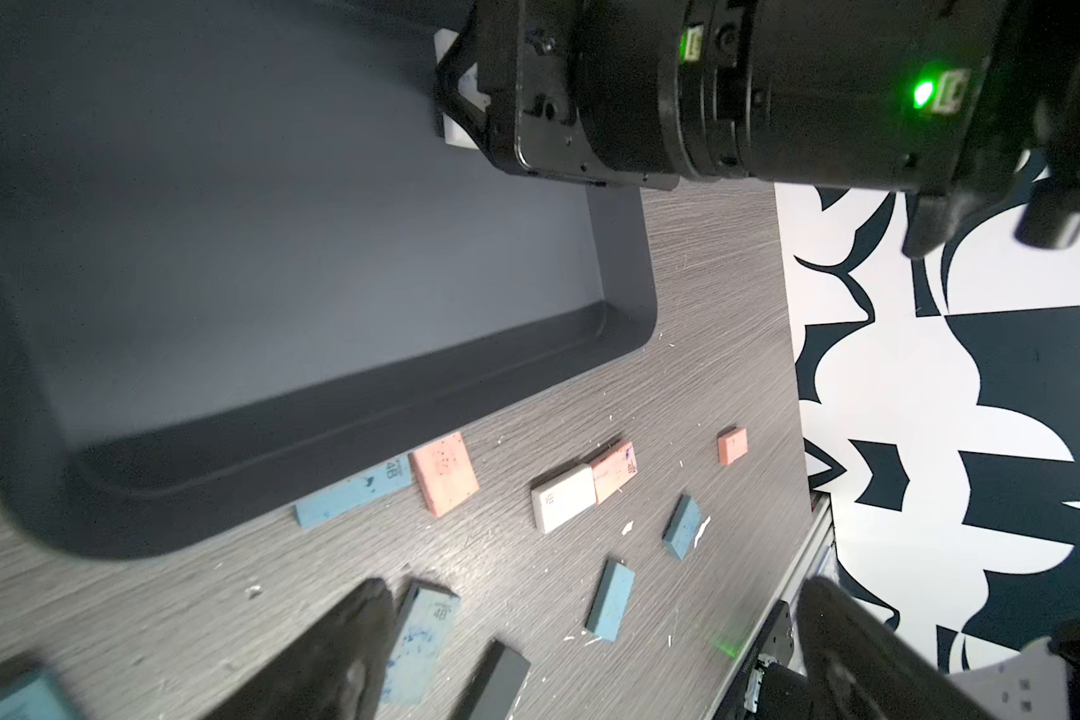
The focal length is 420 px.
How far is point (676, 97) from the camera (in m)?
0.106
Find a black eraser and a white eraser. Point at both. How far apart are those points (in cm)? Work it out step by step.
Black eraser: pixel (477, 719), depth ~ 21.8 cm
White eraser: pixel (565, 496), depth ~ 26.7 cm
Difference across the image ~ 10.4 cm
Depth difference = 26.7 - 21.8 = 4.9 cm
Straight-line distance = sqrt(difference across the image**2 + depth difference**2) = sqrt(10.4**2 + 4.9**2) = 11.5 cm
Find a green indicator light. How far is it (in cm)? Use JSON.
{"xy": [923, 93], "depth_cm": 7.9}
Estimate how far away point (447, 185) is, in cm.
21.9
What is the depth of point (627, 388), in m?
0.328
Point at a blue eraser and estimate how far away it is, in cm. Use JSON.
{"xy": [611, 598], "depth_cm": 29.6}
